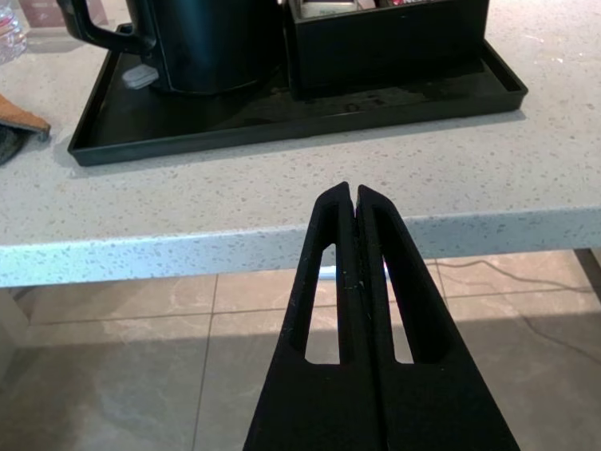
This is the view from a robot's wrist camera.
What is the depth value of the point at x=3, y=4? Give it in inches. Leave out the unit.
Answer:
22
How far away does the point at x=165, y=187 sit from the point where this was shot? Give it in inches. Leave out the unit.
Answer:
15
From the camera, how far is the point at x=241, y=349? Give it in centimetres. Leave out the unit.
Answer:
134
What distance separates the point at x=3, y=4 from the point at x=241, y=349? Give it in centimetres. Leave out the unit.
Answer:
97
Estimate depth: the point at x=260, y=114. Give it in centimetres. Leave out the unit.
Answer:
44
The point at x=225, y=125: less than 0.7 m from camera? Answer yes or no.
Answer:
yes
